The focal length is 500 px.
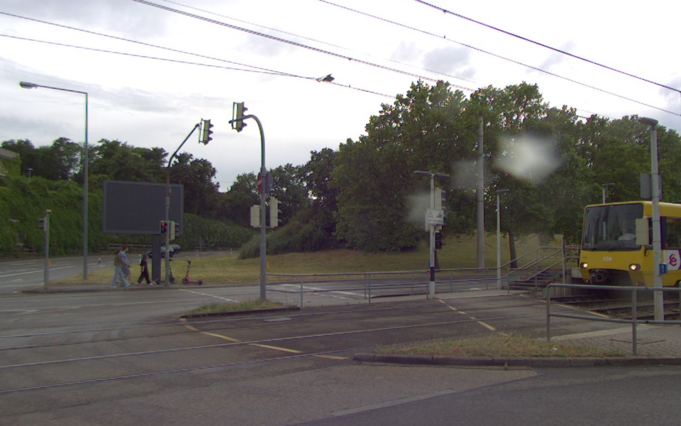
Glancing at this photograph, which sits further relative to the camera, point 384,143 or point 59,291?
point 384,143

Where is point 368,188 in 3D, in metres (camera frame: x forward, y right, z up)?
(40.12, 2.21, 1.88)

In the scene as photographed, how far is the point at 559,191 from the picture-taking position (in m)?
46.1

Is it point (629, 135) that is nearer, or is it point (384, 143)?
point (384, 143)

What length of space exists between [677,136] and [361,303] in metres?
60.1

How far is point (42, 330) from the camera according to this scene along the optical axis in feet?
30.8

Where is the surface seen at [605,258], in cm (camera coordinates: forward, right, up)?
(1902, 994, -165)

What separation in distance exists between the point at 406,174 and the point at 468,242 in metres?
32.8

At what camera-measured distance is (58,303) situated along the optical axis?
1462 centimetres

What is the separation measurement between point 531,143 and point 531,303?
1484 inches

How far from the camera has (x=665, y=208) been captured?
63.2 ft

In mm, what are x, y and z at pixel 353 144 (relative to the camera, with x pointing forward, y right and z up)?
(42193, 1059, 5444)

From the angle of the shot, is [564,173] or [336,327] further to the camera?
[564,173]

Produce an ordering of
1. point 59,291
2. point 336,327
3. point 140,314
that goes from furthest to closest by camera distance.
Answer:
point 59,291 → point 140,314 → point 336,327

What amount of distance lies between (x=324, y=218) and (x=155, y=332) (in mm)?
52265

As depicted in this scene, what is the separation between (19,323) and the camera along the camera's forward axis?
1014 centimetres

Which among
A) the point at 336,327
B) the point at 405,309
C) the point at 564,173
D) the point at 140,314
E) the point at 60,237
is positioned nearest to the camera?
the point at 336,327

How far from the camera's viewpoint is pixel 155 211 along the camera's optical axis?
27905 millimetres

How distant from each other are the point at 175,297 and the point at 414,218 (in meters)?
24.5

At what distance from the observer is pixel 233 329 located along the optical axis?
9.05 m

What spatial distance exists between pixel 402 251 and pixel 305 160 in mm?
24485

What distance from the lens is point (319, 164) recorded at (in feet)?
207

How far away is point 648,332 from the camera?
846 centimetres
